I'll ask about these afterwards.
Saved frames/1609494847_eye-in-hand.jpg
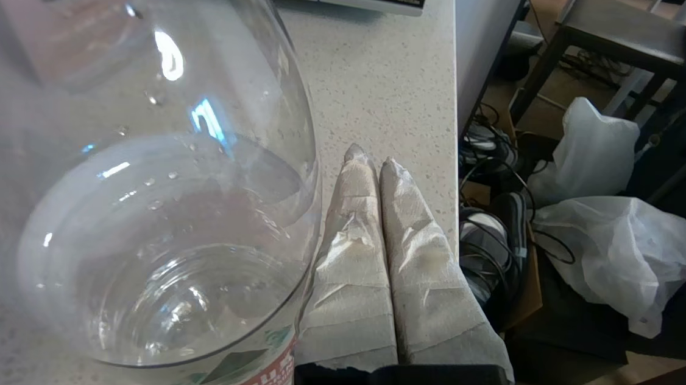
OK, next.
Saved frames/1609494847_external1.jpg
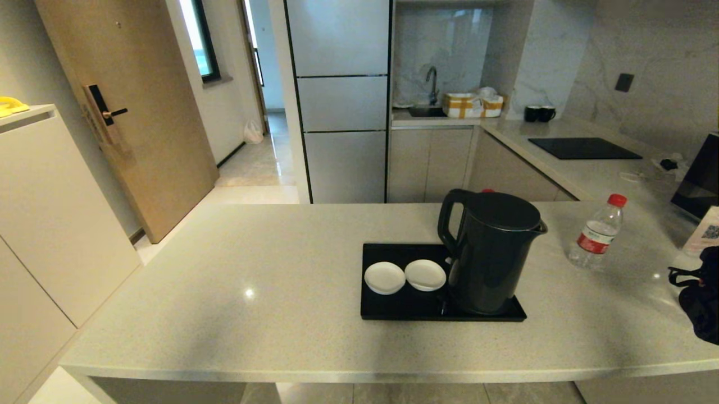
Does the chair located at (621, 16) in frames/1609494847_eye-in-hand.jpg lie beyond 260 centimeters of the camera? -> no
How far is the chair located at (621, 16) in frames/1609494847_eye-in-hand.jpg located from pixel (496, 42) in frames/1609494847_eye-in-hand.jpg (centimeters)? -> It comes to 75.9 centimeters.
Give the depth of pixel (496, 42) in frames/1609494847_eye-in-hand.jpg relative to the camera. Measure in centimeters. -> The depth is 72.2 centimeters.
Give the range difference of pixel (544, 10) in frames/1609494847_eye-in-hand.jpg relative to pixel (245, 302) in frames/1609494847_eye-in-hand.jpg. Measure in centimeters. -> Pixel (544, 10) in frames/1609494847_eye-in-hand.jpg is farther by 174.8 centimeters.
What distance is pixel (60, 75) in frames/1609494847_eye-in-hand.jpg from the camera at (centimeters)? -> Approximately 25.6 centimeters.
